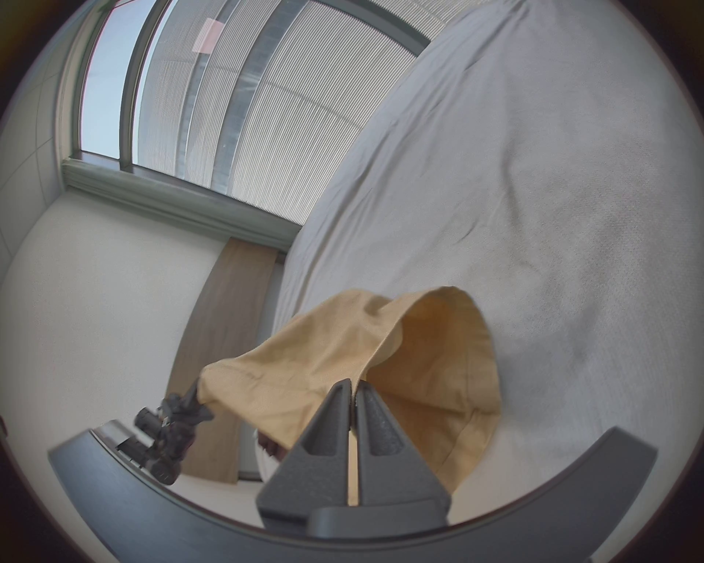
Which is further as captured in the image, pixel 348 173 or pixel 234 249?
pixel 234 249

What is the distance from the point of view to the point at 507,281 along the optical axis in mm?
126

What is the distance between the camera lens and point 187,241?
3.789 feet

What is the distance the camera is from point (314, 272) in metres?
0.605

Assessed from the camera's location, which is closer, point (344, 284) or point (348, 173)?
point (344, 284)

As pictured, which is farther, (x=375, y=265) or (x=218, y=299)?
(x=218, y=299)

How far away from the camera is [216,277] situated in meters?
1.069

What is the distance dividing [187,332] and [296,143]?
123.9 centimetres

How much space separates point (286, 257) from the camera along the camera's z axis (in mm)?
1437

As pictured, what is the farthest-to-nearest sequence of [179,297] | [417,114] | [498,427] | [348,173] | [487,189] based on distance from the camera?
1. [179,297]
2. [348,173]
3. [417,114]
4. [487,189]
5. [498,427]

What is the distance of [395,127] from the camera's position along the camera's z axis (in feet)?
1.374

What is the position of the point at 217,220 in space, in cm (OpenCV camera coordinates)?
(-94.2, -42.8, 114.3)

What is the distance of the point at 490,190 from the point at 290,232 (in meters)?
1.338

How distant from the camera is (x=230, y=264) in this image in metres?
1.177

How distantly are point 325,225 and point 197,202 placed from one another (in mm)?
1033

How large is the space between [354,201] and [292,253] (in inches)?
32.53

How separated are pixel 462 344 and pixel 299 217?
140.9 centimetres

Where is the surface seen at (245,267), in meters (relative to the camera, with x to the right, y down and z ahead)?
(-0.732, -0.096, 1.218)

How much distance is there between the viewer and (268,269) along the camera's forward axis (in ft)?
4.278

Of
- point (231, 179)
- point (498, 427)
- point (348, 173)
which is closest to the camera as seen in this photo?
point (498, 427)

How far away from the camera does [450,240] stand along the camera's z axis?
0.620 ft

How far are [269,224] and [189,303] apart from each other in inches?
29.41

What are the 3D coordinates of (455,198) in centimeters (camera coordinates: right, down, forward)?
(12.2, -9.7, 19.5)
